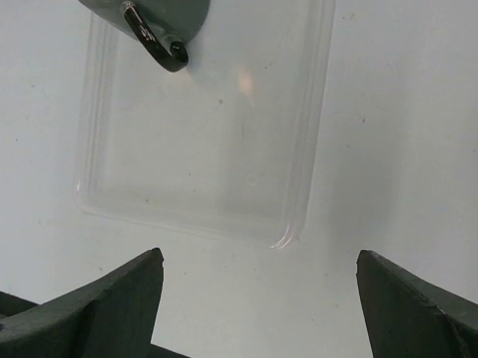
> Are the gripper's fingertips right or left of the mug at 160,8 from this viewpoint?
Right
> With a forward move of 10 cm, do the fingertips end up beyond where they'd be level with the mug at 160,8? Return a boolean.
False
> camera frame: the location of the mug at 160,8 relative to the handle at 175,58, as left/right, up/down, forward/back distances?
0.9 cm to the left, 3.5 cm up, 1.7 cm back
